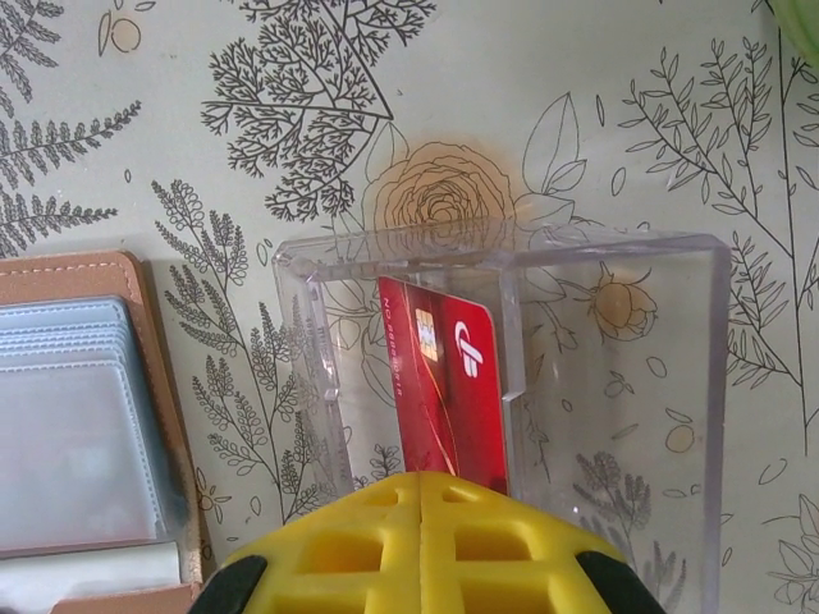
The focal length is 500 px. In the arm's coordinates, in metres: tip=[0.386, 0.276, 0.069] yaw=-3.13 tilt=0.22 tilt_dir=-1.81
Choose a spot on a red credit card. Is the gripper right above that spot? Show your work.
Red credit card: pixel (442, 383)
Spot straight below the gripper: (411, 429)
Gap right in the image ≈ 0.006 m
Gap up in the image ≈ 0.016 m
Image right, in the arm's axes = (cos(yaw), sin(yaw)) = (cos(-3.13), sin(-3.13)) = (-1.000, -0.012)
Image up, in the arm's axes = (-sin(yaw), cos(yaw)) = (0.012, -1.000)
Move = gap right × image right + gap up × image up = 0.006 × (-1.000, -0.012) + 0.016 × (0.012, -1.000) = (-0.006, -0.016) m
Goal = tip + move = (0.386, 0.276) + (-0.006, -0.016) = (0.380, 0.260) m
Length of the move = √((-0.006)² + (-0.016)²) = 0.017 m
Lined up (within 0.02 m)? 0.017 < 0.02, so yes
